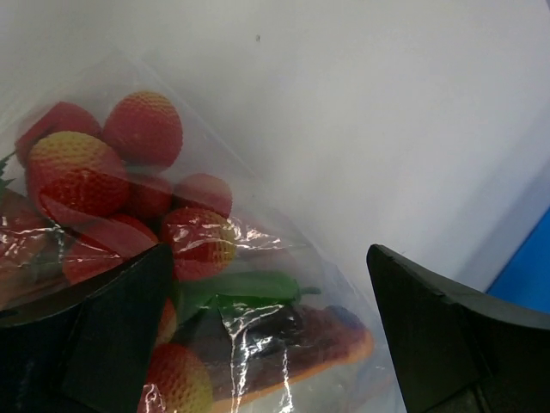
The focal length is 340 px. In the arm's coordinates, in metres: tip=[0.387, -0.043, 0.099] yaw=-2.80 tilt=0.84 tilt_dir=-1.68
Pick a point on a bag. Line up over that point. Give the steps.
Bag: pixel (115, 171)
Going straight down, the gripper lands at: (215, 221)
Offset right in the picture ≈ -0.061 m
Offset up in the picture ≈ 0.034 m
Picture right, in the arm's axes = (cos(yaw), sin(yaw)) = (cos(-2.80), sin(-2.80)) = (-0.942, -0.335)
Picture up, in the arm's axes = (-sin(yaw), cos(yaw)) = (0.335, -0.942)
Move = offset right * picture right + offset up * picture up = -0.061 * (-0.942, -0.335) + 0.034 * (0.335, -0.942) = (0.069, -0.012) m
New position = tip + move = (0.387, -0.043) + (0.069, -0.012) = (0.456, -0.055) m
Length of the move = sqrt(0.069^2 + (-0.012)^2) = 0.070 m
Lined up before the move (within 0.02 m)? 0.070 >= 0.02, so no
